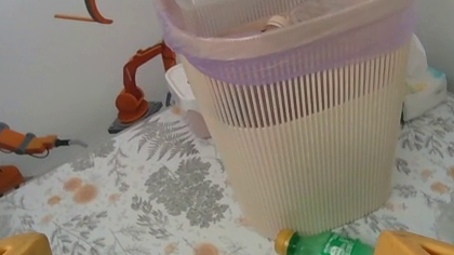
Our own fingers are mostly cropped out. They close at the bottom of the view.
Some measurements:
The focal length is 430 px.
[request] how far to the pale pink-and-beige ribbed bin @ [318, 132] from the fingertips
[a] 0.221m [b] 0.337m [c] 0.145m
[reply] [b] 0.337m
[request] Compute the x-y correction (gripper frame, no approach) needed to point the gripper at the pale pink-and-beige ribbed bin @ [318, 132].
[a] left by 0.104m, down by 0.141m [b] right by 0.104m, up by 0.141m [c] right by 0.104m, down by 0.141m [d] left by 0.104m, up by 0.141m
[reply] [c] right by 0.104m, down by 0.141m
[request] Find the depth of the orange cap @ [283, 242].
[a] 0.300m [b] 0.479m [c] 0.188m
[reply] [b] 0.479m
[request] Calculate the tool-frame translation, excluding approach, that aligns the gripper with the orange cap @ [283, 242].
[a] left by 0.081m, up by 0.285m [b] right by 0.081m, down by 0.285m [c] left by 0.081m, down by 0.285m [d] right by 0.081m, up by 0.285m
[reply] [b] right by 0.081m, down by 0.285m
